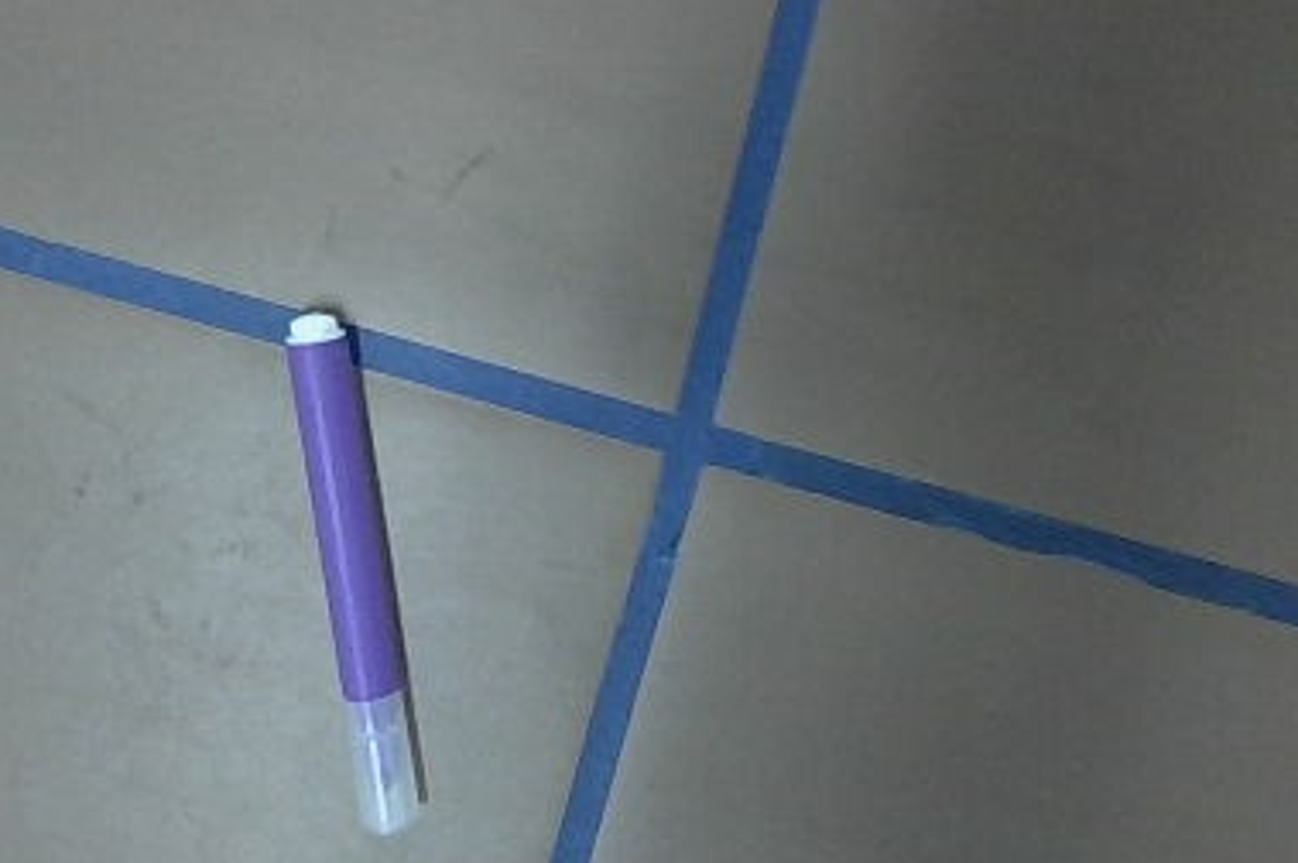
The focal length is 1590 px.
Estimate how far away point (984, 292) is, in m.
0.39
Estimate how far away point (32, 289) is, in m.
0.41
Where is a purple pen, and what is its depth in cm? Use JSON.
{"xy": [320, 357], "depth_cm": 39.2}
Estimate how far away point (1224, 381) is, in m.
0.40
